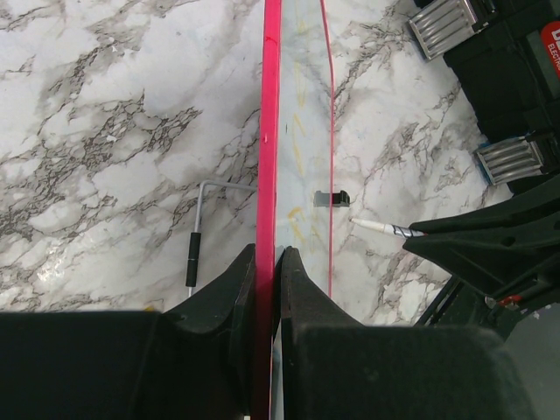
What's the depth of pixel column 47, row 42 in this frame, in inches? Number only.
11.8
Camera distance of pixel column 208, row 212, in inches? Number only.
13.8
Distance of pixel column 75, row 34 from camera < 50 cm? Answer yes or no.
yes
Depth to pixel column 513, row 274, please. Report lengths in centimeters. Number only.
25.4
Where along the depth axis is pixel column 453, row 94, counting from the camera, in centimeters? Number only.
52.4
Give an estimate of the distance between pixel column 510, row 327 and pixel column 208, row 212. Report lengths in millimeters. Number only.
514
